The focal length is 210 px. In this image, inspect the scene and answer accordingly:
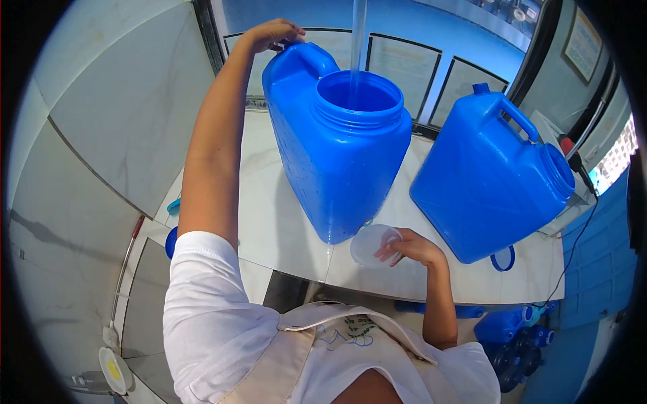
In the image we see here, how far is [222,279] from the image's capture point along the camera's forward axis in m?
0.152

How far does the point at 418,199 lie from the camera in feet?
1.941

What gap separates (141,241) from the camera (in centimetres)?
52.9

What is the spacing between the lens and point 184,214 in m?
0.171

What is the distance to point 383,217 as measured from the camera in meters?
0.607

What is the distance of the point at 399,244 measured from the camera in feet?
1.233

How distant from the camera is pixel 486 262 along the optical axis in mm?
512

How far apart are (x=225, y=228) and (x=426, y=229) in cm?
56.4

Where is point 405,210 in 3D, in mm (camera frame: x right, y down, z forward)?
(240, 27, 615)

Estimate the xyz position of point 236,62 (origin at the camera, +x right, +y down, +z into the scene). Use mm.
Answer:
(-131, -197, 224)

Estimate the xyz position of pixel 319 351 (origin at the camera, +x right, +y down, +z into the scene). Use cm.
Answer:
(-1.0, 16.6, 18.5)

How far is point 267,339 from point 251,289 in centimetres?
39.7

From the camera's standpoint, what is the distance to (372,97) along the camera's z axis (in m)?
0.268

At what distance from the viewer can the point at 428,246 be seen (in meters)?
0.357

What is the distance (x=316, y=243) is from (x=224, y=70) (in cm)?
47.6
